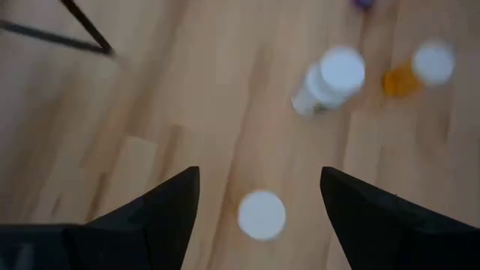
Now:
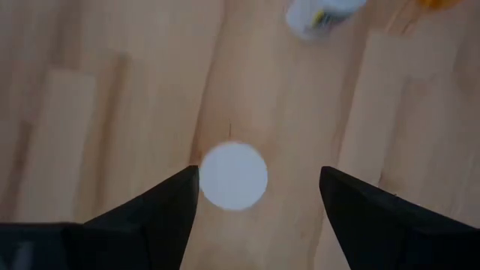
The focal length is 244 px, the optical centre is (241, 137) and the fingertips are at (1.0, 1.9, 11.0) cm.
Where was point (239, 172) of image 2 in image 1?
[267, 211]
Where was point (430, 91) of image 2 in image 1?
[401, 156]
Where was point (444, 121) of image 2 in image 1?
[414, 178]
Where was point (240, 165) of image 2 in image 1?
[268, 206]
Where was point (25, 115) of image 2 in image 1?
[102, 170]
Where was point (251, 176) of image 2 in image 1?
[276, 213]
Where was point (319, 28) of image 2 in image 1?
[317, 109]
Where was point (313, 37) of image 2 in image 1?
[311, 117]
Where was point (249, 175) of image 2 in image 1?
[274, 213]
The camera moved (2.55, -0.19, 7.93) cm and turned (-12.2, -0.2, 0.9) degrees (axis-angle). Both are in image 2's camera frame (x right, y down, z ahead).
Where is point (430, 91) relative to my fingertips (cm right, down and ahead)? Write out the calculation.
In image 1: (401, 156)
Lens distortion: small
Without the rotation = (401, 156) rotated by (12.2, 0.2, -0.9) degrees = (403, 101)
Disparity in x = 403 − 430 = -27 px
Pixels from centre = 403 − 241 = 162 px
Depth = (focal length × move right − pixels from centre × move ahead) / disparity = (244 × 2.55 − 162 × 7.93) / (-27) = (622.2 − 1284.66) / (-27) = -662.46 / (-27) = 24.5 cm
Right of the camera ≈ 19.3 cm
Down from the camera ≈ -4.6 cm
Offset = (right, down, depth) − fingertips = (19.3, -4.6, 24.5) − (1.0, 1.9, 11.0) = (18.3, -6.5, 13.5) cm
Is that point where the fingertips would close? no
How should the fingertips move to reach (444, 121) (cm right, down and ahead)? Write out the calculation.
In image 1: (414, 178)
Lens distortion: small
Without the rotation = (414, 178) rotated by (12.2, 0.2, -0.9) degrees = (413, 123)
Disparity in x = 413 − 444 = -31 px
Pixels from centre = 413 − 241 = 172 px
Depth = (focal length × move right − pixels from centre × move ahead) / disparity = (244 × 2.55 − 172 × 7.93) / (-31) = (622.2 − 1363.96) / (-31) = -741.76 / (-31) = 23.9 cm
Right of the camera ≈ 20.2 cm
Down from the camera ≈ -1.5 cm
Offset = (right, down, depth) − fingertips = (20.2, -1.5, 23.9) − (1.0, 1.9, 11.0) = (19.2, -3.4, 12.9) cm
Is that point where the fingertips would close? no
